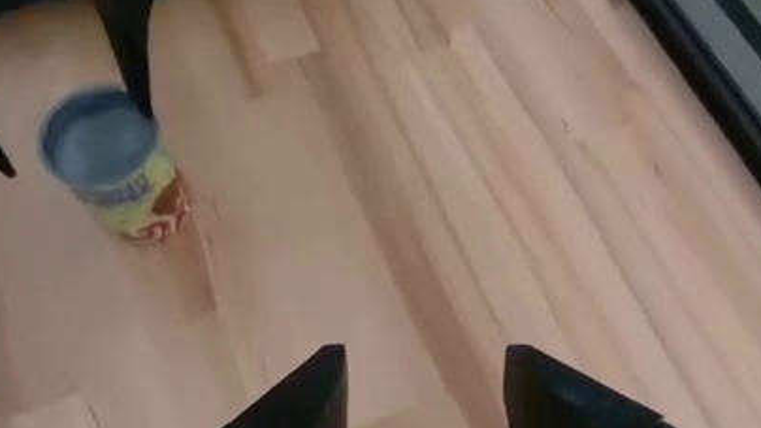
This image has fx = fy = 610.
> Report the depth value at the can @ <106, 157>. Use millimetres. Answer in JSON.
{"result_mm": 336}
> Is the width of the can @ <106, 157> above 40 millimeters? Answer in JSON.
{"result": true}
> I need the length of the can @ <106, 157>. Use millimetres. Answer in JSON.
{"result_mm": 99}
